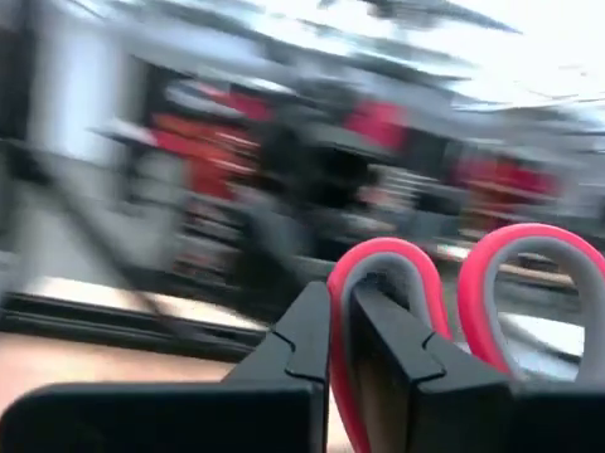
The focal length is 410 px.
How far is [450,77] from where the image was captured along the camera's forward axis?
4224 mm

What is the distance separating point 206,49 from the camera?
13.912 ft

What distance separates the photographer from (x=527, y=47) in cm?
400.4

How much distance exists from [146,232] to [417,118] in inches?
118.32

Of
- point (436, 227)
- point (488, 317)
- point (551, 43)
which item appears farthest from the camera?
point (551, 43)

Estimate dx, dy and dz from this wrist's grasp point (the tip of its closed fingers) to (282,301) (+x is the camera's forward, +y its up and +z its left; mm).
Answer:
(103, -20, 20)

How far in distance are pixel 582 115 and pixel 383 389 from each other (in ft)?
17.109

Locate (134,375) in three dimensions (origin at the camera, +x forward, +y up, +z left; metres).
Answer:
(0.481, -0.179, 0.201)

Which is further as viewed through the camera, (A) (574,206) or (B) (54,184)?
(A) (574,206)

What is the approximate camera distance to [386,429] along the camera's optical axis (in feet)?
0.232

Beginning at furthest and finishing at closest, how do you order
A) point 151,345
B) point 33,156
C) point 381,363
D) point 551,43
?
point 551,43, point 151,345, point 33,156, point 381,363

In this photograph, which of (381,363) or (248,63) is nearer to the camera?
(381,363)

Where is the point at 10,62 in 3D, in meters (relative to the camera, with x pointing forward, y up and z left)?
(0.441, 0.181, 0.322)

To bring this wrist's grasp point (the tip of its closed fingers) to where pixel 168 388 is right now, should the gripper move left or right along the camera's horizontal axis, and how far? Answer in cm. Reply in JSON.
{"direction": "left", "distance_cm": 2.1}

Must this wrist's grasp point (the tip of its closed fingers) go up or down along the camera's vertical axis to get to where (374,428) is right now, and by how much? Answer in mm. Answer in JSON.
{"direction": "down", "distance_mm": 20}

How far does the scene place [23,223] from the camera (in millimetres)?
489

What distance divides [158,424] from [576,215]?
511.6cm

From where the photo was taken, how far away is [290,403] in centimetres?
3.4

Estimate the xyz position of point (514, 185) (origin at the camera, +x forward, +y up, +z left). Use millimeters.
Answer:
(4325, 436, -2259)

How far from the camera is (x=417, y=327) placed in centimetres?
7.6

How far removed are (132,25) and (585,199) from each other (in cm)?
508.9

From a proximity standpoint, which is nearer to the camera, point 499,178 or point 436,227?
point 436,227

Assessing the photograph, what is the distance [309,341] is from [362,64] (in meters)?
4.562

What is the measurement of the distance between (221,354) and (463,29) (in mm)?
4414

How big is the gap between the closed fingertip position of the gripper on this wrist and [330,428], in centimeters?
42.1

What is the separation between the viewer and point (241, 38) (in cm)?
422.5

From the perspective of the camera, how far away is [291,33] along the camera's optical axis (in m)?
4.208
